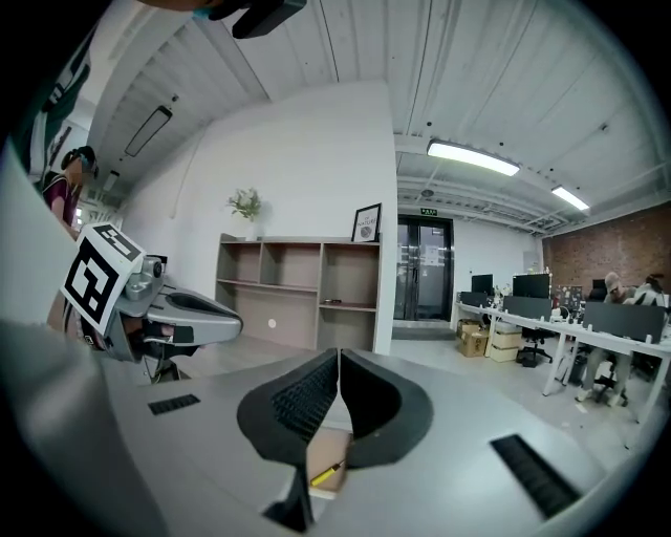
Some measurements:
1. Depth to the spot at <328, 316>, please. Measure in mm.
About 796 millimetres
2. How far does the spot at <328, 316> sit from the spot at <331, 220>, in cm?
About 51.0 centimetres
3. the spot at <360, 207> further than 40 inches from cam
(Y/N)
N
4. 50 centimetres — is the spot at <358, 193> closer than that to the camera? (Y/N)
N
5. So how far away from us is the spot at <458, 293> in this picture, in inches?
About 118.8 inches
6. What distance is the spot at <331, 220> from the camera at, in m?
About 0.836 metres
